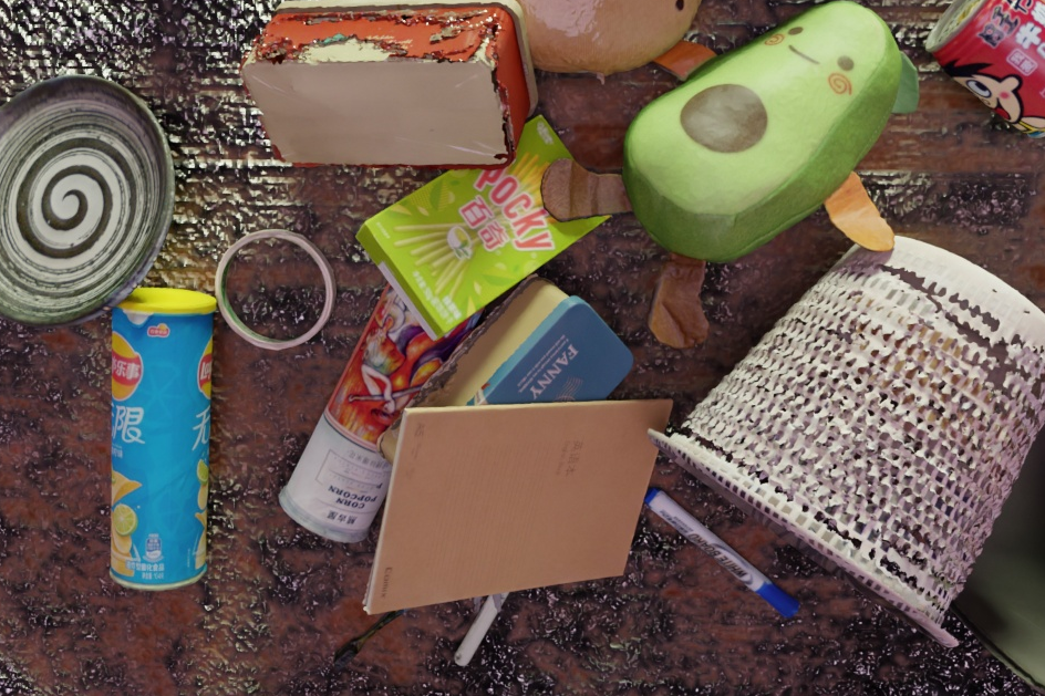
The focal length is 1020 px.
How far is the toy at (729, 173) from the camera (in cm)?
64.4
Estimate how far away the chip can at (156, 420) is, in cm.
73.4
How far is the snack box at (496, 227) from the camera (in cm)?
66.1
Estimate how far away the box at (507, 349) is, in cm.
69.0
